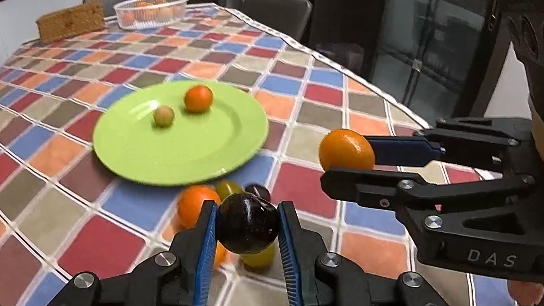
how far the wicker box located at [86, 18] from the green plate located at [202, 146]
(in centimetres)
79.2

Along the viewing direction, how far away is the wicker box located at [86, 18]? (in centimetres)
75.7

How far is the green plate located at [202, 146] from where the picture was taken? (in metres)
0.317

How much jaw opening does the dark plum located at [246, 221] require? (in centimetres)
2.6

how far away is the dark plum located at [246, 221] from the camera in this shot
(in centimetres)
10.3

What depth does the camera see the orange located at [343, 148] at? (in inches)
5.7

